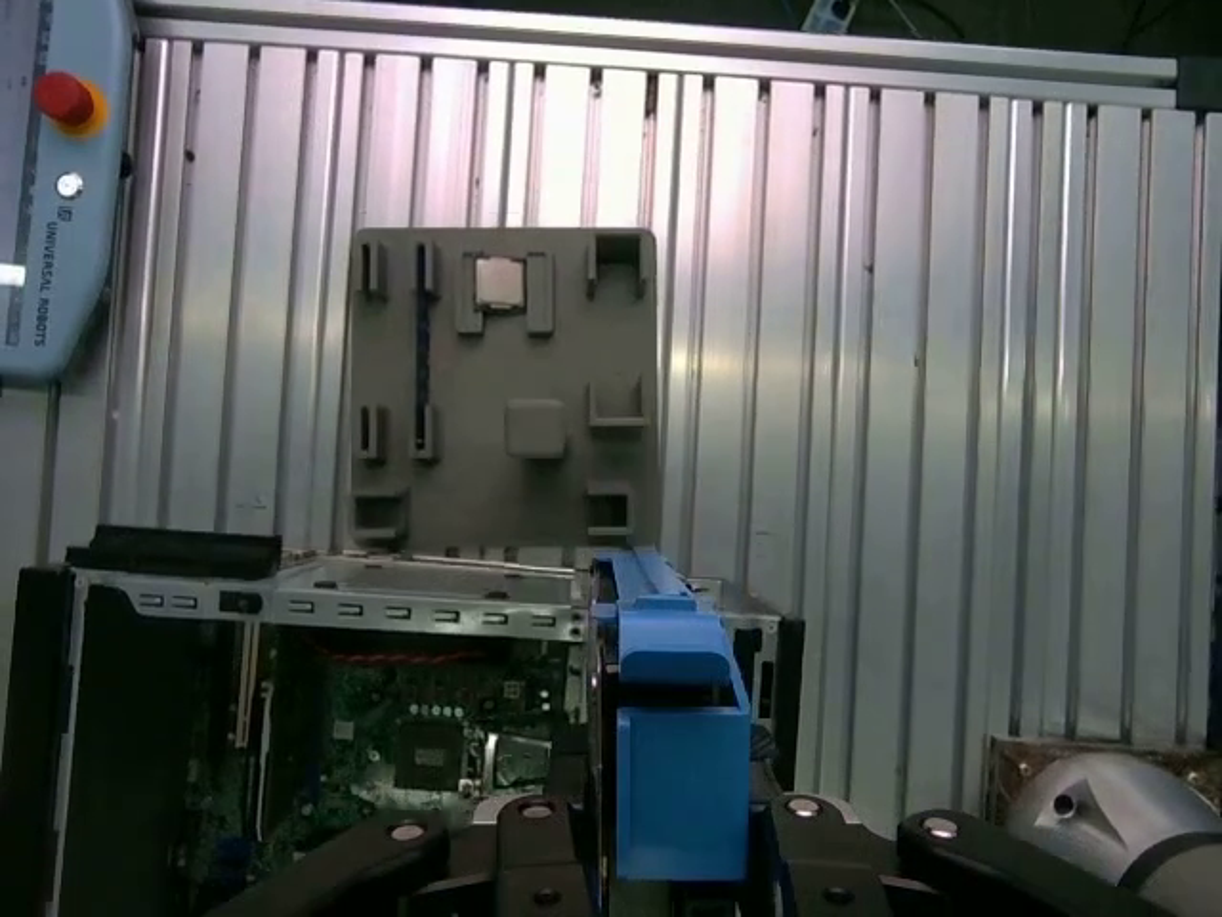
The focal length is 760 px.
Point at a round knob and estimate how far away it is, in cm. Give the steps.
Pixel: (62, 96)
Opposite edges: (51, 120), (76, 79)
Size in pixels = sqrt((76 - 51)^2 + (120 - 79)^2) = 48 px
Physical size: about 3.0 cm
Depth = focal length * physical size / size in pixels = 760 * 3.0 / 48 = 47.5 cm
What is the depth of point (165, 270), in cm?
52.1
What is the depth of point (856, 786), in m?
0.525
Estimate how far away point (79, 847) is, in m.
0.359
